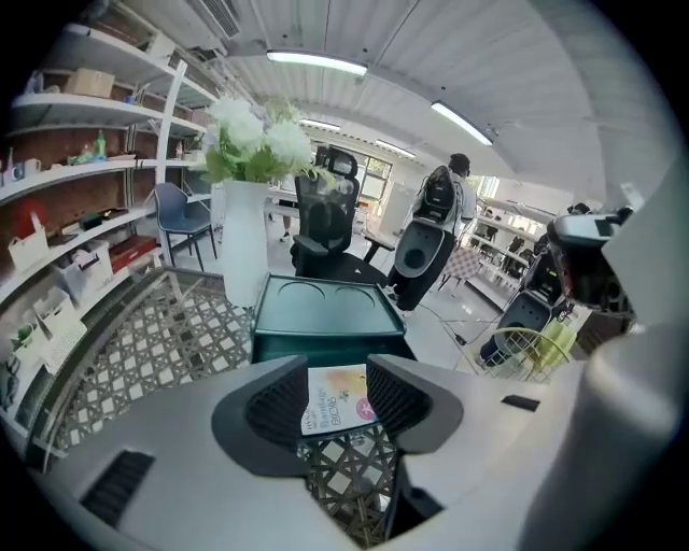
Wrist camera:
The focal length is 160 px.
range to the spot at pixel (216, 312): 27.5 centimeters
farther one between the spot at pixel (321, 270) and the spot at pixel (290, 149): the spot at pixel (321, 270)
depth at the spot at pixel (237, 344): 24.0 centimeters
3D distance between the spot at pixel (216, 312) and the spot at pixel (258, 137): 31.2 centimeters
